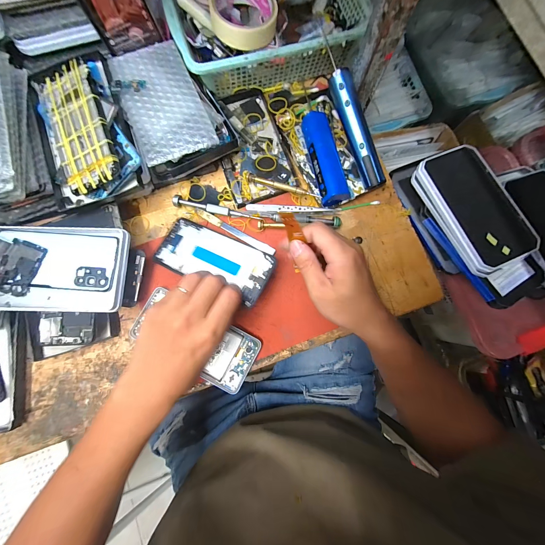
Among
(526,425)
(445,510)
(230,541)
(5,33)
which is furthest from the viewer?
(526,425)

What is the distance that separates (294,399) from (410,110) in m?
0.605

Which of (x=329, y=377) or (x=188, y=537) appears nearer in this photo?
(x=188, y=537)

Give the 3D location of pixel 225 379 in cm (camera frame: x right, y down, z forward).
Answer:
(-5.8, 13.3, 30.4)

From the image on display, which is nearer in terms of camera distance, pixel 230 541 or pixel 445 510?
pixel 445 510

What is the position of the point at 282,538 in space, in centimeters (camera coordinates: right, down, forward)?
(1.0, 26.3, 24.2)

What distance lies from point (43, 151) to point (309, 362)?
0.498 meters

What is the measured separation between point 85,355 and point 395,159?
1.956 feet

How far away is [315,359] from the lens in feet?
1.473

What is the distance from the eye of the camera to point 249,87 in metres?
0.368

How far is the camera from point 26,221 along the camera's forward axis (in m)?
0.330

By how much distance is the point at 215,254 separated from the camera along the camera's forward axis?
32.2 centimetres

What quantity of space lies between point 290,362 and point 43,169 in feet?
1.580

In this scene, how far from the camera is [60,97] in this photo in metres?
0.294

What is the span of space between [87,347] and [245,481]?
0.266m

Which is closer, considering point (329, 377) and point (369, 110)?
point (329, 377)

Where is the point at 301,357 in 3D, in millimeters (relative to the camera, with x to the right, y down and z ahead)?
(56, 163, 471)

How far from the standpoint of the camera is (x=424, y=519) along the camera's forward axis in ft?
0.714

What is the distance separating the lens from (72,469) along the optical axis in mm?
224

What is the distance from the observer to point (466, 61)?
1.691ft

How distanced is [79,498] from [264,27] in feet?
1.858

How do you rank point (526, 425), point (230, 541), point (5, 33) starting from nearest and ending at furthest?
point (230, 541) → point (5, 33) → point (526, 425)

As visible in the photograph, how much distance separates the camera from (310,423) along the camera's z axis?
371mm
